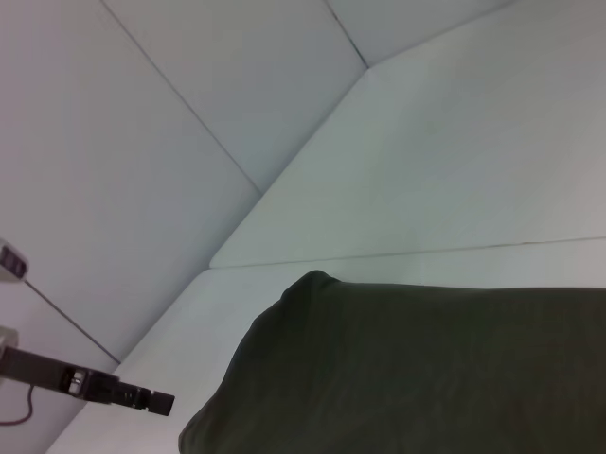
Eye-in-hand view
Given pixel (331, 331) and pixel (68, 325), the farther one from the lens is pixel (68, 325).
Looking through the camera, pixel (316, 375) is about 53.2 cm away.
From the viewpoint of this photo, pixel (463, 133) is 72.2 cm away.
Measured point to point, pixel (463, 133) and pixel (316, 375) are 36.8 cm apart.
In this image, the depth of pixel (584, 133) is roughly 56.0 cm.
